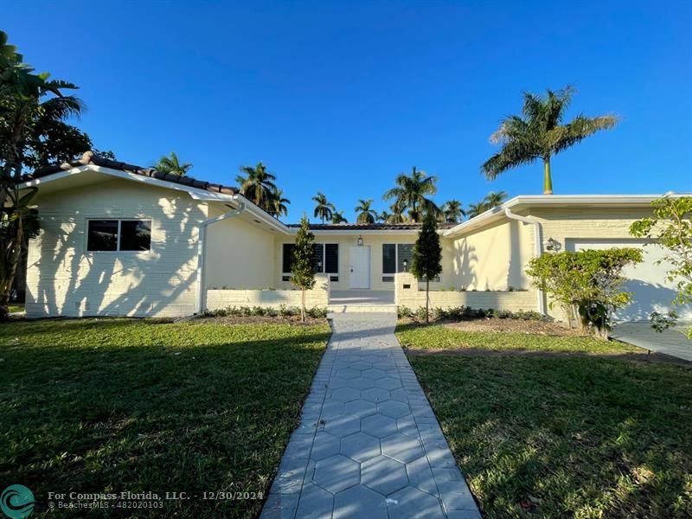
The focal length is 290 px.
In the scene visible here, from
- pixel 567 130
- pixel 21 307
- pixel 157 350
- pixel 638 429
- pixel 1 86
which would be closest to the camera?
pixel 638 429

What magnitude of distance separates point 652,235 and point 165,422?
37.8ft

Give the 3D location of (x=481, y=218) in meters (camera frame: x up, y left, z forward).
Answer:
(1.34, -4.40, 9.52)

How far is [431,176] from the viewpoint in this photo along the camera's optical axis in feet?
83.1

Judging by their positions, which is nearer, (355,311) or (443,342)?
(443,342)

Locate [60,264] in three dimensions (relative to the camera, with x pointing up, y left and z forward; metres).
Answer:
(-0.13, 8.01, 8.23)

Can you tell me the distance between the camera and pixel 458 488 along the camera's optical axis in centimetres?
181

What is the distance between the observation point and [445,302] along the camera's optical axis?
8.09 metres

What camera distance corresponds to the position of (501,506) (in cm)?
166

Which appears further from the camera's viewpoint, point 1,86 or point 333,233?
point 333,233

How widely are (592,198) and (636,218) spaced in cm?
161

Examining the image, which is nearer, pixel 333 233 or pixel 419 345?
pixel 419 345

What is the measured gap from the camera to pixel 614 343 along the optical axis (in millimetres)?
5445

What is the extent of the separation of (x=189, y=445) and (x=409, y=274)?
22.5 ft

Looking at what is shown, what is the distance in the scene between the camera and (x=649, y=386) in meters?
3.43

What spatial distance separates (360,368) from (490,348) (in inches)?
97.9

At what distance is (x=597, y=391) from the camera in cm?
328

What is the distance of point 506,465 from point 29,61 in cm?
1319

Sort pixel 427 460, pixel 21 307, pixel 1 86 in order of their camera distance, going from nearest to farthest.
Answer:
pixel 427 460, pixel 1 86, pixel 21 307

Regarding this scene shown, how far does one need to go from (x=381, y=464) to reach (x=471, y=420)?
1051 millimetres

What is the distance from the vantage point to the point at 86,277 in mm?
8180

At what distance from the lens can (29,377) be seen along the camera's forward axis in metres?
3.54

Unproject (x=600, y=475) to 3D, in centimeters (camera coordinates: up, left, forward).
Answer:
(-142, -167, 192)
